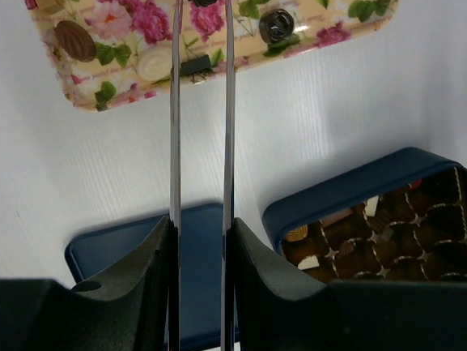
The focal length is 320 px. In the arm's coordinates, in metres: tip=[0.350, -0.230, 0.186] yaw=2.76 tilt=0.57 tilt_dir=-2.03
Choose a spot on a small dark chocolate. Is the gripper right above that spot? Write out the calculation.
Small dark chocolate: pixel (277, 23)
Where the gripper would land: (195, 152)
Gap right in the image: about 0.068 m
Gap up in the image: about 0.112 m
Image right, in the arm's axes = (cos(yaw), sin(yaw)) = (cos(2.76), sin(2.76)) = (-0.928, 0.372)
Image up, in the arm's axes = (-sin(yaw), cos(yaw)) = (-0.372, -0.928)
Move = gap right * image right + gap up * image up = 0.068 * (-0.928, 0.372) + 0.112 * (-0.372, -0.928) = (-0.105, -0.079) m
Target = tip + move = (0.350, -0.230) + (-0.105, -0.079) = (0.245, -0.309) m
Distance to move = sqrt((-0.105)^2 + (-0.079)^2) = 0.131 m
Lined up (within 0.02 m)? 0.131 >= 0.02, so no
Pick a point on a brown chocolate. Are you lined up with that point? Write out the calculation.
Brown chocolate: pixel (74, 38)
Where the gripper would land: (195, 152)
Gap right in the image: about -0.098 m
Gap up in the image: about 0.100 m
Image right, in the arm's axes = (cos(yaw), sin(yaw)) = (cos(2.76), sin(2.76)) = (-0.928, 0.372)
Image up, in the arm's axes = (-sin(yaw), cos(yaw)) = (-0.372, -0.928)
Move = gap right * image right + gap up * image up = -0.098 * (-0.928, 0.372) + 0.100 * (-0.372, -0.928) = (0.054, -0.129) m
Target = tip + move = (0.350, -0.230) + (0.054, -0.129) = (0.404, -0.359) m
Distance to move = sqrt(0.054^2 + (-0.129)^2) = 0.140 m
Lined up (within 0.02 m)? 0.140 >= 0.02, so no
